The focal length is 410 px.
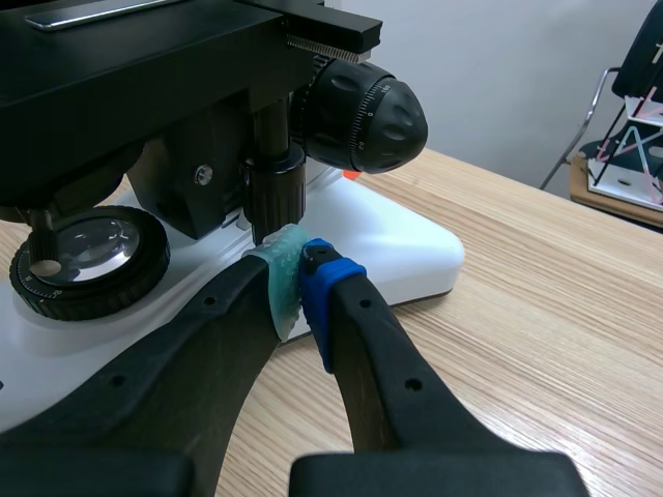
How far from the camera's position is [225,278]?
100 millimetres

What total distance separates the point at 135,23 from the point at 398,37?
1.179 meters

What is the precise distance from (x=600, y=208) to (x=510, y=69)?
461mm

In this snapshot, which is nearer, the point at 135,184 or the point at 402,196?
the point at 135,184

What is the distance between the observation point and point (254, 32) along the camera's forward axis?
0.117m

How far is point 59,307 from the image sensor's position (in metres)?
0.163

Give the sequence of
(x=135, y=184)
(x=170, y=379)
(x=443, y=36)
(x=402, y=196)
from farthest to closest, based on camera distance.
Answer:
1. (x=443, y=36)
2. (x=402, y=196)
3. (x=135, y=184)
4. (x=170, y=379)

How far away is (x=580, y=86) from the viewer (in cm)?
104.4

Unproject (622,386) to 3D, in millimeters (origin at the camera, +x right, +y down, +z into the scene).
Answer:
(174, 86, 245)

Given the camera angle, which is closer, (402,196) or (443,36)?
(402,196)

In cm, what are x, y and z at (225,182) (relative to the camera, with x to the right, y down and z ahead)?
(-5.7, -3.2, 20.3)

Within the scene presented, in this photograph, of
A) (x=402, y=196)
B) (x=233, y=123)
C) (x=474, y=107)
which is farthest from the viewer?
(x=474, y=107)

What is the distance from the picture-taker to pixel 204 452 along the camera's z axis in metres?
0.081

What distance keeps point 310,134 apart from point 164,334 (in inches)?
5.38

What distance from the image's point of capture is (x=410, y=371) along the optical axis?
0.231 feet

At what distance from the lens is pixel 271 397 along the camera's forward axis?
22.7 cm

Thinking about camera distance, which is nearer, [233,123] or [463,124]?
[233,123]

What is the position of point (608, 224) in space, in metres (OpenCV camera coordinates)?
(0.243, -0.020, 0.360)

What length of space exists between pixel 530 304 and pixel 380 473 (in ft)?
0.913

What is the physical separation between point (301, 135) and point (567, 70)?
1111 millimetres

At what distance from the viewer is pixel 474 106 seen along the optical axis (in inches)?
46.35

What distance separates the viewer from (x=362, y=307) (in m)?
0.093

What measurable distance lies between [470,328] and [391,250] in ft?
0.260
